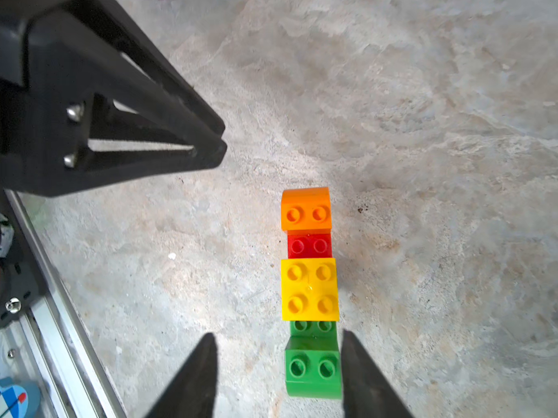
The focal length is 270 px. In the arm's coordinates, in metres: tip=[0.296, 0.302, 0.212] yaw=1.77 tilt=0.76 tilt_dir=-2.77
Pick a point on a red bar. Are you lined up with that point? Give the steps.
Red bar: pixel (309, 246)
Going straight down, the gripper lands at: (293, 318)
Error right in the image ≈ 0.009 m
Error up in the image ≈ 0.038 m
Image right, in the arm's axes = (cos(yaw), sin(yaw)) = (cos(1.77), sin(1.77)) = (-0.198, 0.980)
Image up, in the arm's axes = (-sin(yaw), cos(yaw)) = (-0.980, -0.198)
Move = error right × image right + error up × image up = 0.009 × (-0.198, 0.980) + 0.038 × (-0.980, -0.198) = (-0.039, 0.001) m
Goal = tip + move = (0.296, 0.302) + (-0.039, 0.001) = (0.257, 0.303) m
Length of the move = √((-0.039)² + 0.001²) = 0.039 m
Lined up (within 0.02 m)? 0.039 ≥ 0.02, so no
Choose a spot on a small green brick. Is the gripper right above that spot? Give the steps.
Small green brick: pixel (313, 368)
Going straight down, the gripper lands at: (293, 318)
Error right in the image ≈ 0.010 m
Error up in the image ≈ -0.025 m
Image right, in the arm's axes = (cos(yaw), sin(yaw)) = (cos(1.77), sin(1.77)) = (-0.198, 0.980)
Image up, in the arm's axes = (-sin(yaw), cos(yaw)) = (-0.980, -0.198)
Move = error right × image right + error up × image up = 0.010 × (-0.198, 0.980) + (-0.025) × (-0.980, -0.198) = (0.023, 0.015) m
Goal = tip + move = (0.296, 0.302) + (0.023, 0.015) = (0.319, 0.317) m
Length of the move = √(0.023² + 0.015²) = 0.027 m
Lined up (within 0.02 m)? 0.027 ≥ 0.02, so no
